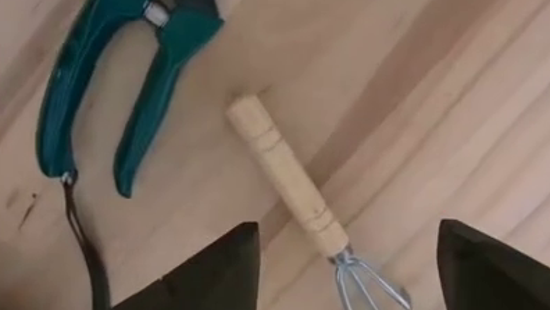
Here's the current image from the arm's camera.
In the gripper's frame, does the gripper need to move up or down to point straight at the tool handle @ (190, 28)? up
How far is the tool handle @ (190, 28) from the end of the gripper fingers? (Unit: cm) 12.8
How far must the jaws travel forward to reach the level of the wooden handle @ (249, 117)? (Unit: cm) 11.0
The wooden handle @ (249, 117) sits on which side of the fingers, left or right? left
